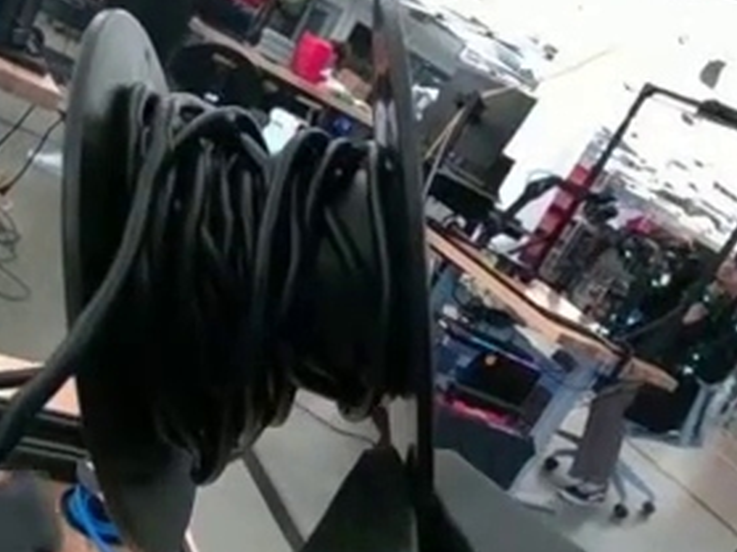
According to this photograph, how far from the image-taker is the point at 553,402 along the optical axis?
331.9cm

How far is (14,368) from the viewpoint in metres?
0.772

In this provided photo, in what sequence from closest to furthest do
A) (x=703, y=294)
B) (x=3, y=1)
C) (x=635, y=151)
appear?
(x=3, y=1) < (x=703, y=294) < (x=635, y=151)

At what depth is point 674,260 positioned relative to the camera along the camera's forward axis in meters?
3.525

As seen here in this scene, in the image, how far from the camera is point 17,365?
2.542 feet

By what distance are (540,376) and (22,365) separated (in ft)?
9.192

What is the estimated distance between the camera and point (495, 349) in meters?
3.353

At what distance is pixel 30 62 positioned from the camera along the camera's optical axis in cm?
202.7

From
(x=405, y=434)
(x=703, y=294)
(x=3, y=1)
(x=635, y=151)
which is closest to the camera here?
(x=405, y=434)

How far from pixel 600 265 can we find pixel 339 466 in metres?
1.456

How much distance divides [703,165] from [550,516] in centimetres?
158.0

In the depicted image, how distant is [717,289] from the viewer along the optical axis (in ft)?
11.714

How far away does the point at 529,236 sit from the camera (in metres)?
3.721

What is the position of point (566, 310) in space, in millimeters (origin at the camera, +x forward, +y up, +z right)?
(3558, -147, 810)

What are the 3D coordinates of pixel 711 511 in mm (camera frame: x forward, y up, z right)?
(4530, -1254, 1822)

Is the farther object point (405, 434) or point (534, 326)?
point (534, 326)

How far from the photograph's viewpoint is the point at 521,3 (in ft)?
16.633

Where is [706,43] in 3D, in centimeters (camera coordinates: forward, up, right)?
(478.6, 123.8, 181.0)

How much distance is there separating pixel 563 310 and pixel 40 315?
2.028 metres

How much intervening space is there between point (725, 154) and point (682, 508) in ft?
6.338

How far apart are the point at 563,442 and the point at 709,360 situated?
2.234 feet

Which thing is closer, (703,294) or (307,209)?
(307,209)

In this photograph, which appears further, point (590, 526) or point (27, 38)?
point (590, 526)
